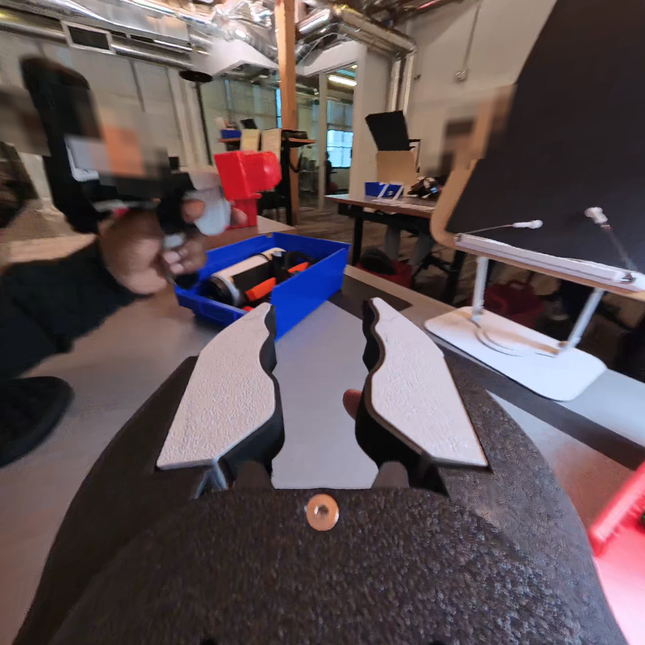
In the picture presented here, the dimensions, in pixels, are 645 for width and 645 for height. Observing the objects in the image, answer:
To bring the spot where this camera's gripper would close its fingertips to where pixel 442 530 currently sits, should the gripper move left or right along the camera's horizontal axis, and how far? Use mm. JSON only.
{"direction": "right", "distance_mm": 21}

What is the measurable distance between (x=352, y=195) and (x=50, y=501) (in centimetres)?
266.7

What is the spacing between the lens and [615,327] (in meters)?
1.92

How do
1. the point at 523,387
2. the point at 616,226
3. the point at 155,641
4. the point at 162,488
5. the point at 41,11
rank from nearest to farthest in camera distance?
the point at 155,641 < the point at 162,488 < the point at 616,226 < the point at 523,387 < the point at 41,11

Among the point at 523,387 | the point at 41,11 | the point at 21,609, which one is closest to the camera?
the point at 21,609

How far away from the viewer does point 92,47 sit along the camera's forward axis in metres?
4.34

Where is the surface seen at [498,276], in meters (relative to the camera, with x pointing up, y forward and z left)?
(0.374, 2.206, -1.433)

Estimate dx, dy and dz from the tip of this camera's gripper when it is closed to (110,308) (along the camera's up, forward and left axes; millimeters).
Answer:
(6, 141, 222)

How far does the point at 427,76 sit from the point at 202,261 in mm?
5633

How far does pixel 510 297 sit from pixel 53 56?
7.17 m

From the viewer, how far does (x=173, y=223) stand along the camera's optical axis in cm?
24.9

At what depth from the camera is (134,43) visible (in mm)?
4510

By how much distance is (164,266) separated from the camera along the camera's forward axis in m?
0.28

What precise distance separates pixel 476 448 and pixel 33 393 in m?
0.44

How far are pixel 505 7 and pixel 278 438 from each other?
217.06 inches

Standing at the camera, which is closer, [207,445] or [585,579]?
[585,579]

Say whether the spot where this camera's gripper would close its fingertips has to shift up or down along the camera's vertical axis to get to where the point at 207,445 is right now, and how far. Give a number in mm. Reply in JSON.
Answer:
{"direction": "down", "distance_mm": 38}

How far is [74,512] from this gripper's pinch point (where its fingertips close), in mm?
112

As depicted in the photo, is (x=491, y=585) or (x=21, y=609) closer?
(x=491, y=585)

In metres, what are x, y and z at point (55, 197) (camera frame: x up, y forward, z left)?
(0.111, 0.240, 0.237)

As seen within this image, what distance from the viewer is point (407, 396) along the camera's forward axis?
7.7 cm

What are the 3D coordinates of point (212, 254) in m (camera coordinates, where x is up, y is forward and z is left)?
(0.131, 0.520, 0.212)

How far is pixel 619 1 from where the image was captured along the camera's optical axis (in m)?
0.31

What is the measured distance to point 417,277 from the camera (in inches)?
106.50

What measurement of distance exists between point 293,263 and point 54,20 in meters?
6.85

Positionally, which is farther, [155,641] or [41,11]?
[41,11]

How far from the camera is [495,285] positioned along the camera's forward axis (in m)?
1.87
